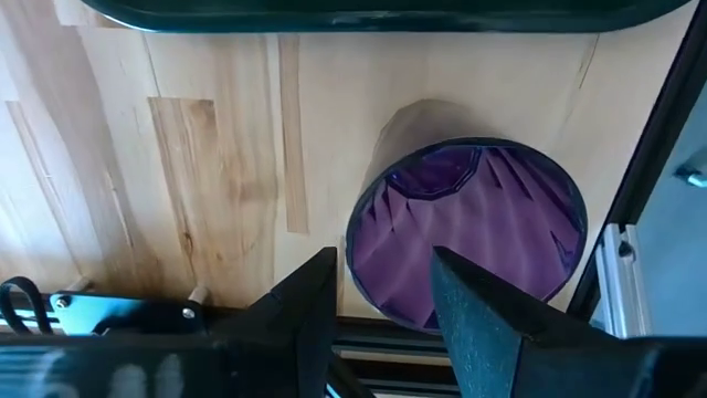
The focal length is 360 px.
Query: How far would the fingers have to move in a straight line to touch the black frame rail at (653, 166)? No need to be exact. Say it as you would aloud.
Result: twenty-three centimetres
